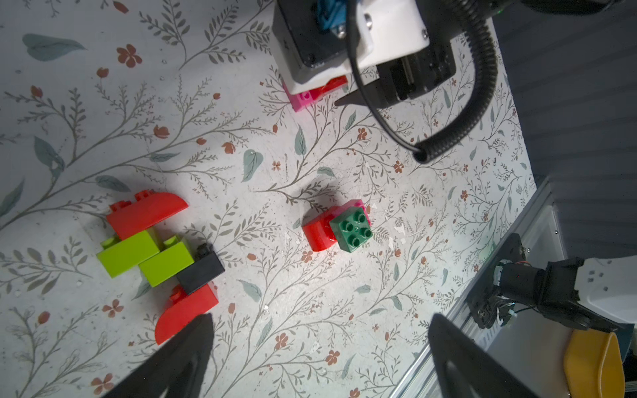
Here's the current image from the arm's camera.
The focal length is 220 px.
Input: does the gripper need to shift left to line up with the dark green brick seen at (350,226)
Answer yes or no.
Output: No.
Input: Tell me how far into the scene the dark green brick seen at (350,226) sits, measured from the camera.
Output: Maybe 21.4 centimetres.
